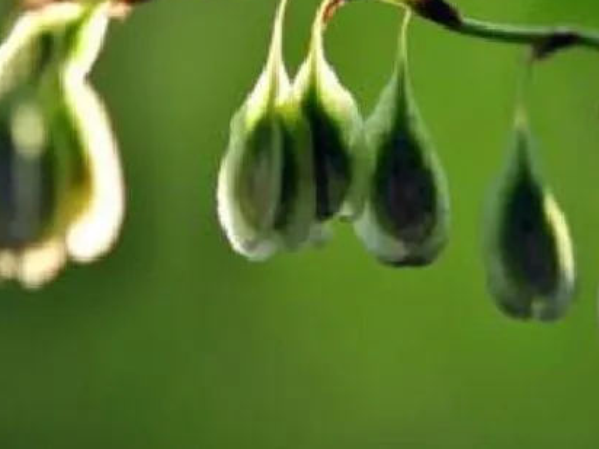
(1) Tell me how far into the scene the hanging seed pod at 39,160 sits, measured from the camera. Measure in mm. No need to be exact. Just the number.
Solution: 102
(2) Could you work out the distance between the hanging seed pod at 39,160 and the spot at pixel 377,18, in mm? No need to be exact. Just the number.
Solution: 47
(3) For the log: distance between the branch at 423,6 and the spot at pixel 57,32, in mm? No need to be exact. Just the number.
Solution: 15
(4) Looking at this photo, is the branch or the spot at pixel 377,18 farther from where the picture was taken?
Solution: spot at pixel 377,18
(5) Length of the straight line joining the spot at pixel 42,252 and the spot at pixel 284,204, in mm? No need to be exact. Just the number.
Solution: 11
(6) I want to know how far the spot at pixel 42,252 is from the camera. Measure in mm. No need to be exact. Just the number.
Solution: 103
